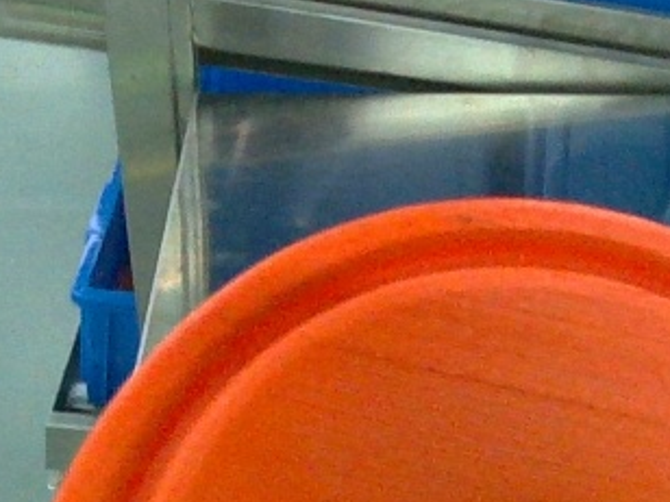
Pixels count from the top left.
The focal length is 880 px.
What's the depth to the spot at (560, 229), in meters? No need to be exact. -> That's 0.08 meters.
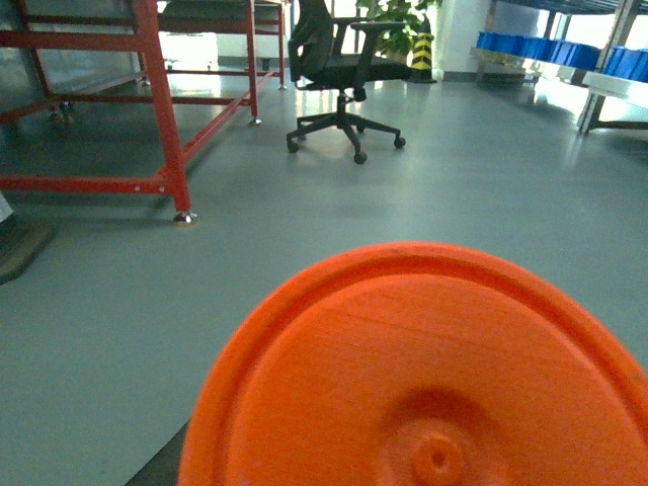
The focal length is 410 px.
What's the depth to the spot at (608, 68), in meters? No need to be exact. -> That's 2.26 meters.
